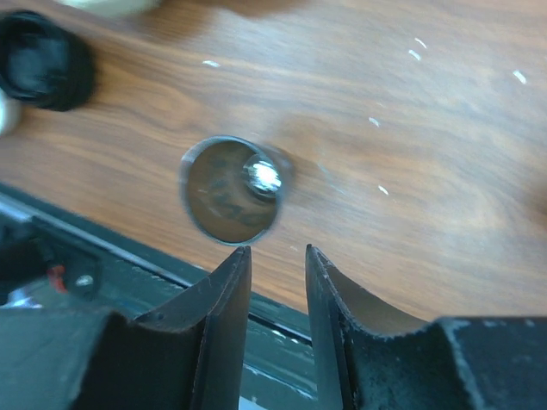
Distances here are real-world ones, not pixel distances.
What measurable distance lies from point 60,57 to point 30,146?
6.63 inches

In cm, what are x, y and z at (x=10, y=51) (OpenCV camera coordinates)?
(-27.0, -15.8, 35.2)

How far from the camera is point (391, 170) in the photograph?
31.7 cm

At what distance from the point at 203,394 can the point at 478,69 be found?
1.044 feet

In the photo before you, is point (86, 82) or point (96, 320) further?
point (86, 82)

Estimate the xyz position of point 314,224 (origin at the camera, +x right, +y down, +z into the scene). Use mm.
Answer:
(43, 20, 353)

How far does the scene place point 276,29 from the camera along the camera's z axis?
0.319 meters

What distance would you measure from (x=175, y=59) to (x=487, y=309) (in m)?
0.402

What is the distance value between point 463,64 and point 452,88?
0.065 ft

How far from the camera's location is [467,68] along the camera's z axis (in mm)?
279

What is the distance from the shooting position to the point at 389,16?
11.34 inches

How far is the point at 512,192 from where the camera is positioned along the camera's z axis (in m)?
0.290

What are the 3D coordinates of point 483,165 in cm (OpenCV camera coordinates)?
(18.4, -3.4, 29.2)

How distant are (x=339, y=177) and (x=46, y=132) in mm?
373

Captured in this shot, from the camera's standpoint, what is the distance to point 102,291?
1.525 feet

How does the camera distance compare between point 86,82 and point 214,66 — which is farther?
point 86,82

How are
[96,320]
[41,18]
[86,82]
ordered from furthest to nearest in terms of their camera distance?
[86,82] → [41,18] → [96,320]

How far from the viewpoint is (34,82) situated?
0.347m

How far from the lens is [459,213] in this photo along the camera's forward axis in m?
0.307

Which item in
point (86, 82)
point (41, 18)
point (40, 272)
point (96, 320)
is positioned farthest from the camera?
point (40, 272)

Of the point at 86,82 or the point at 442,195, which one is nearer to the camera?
the point at 442,195

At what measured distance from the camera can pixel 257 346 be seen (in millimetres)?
409

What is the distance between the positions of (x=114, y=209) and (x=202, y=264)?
134 mm
